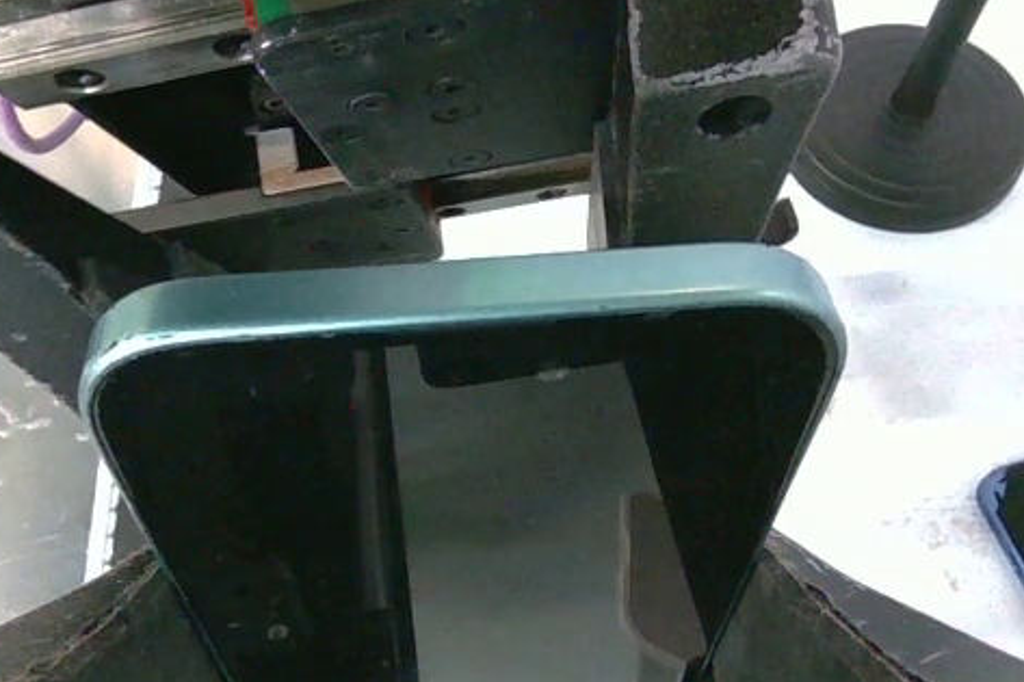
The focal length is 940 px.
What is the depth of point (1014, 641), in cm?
34.2
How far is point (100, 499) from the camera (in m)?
0.388
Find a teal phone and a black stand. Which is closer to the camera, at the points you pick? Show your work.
Teal phone: pixel (453, 457), depth ≈ 9.3 cm
Black stand: pixel (912, 159), depth ≈ 41.3 cm
Compare the depths: 9.3 < 41.3
Answer: teal phone
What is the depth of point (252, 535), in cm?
9.9
